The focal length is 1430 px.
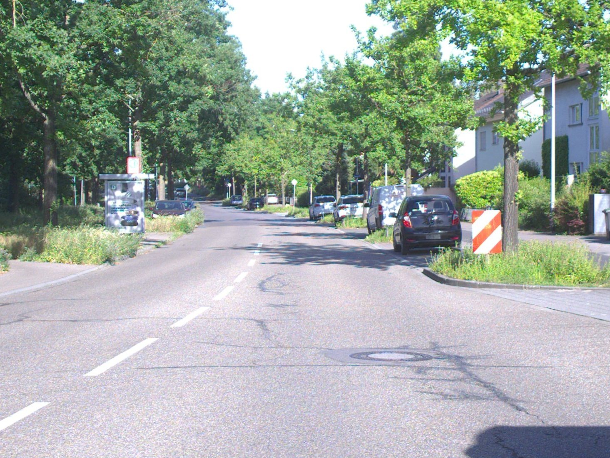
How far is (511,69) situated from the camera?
2584 cm

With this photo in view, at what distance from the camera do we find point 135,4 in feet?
127

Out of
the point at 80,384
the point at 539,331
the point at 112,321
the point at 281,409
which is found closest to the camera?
the point at 281,409

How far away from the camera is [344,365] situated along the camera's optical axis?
13035 mm

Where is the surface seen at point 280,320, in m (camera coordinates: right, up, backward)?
(-0.30, -1.11, -17.50)

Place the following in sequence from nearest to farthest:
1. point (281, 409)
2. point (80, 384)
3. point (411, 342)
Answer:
point (281, 409) → point (80, 384) → point (411, 342)

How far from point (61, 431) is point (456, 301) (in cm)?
1186

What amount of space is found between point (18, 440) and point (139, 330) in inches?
279

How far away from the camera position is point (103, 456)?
8342 millimetres

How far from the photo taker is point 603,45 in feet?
83.5

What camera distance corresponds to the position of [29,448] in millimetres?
8663

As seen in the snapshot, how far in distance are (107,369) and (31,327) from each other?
473 centimetres

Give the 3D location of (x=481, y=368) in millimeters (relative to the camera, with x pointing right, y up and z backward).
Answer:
(1578, -1232, -12732)

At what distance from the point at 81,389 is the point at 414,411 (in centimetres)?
273

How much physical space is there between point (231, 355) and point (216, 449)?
195 inches

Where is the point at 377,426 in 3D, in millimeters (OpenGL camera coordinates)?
(487, -1316, -9581)

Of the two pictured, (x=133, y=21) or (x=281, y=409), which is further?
(x=133, y=21)

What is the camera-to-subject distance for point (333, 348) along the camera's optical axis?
14.2 m

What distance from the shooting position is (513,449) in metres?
8.71

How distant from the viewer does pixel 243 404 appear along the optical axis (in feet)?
34.8

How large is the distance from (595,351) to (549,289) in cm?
811

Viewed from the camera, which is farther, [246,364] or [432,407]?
[246,364]

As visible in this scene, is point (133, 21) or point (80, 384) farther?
point (133, 21)
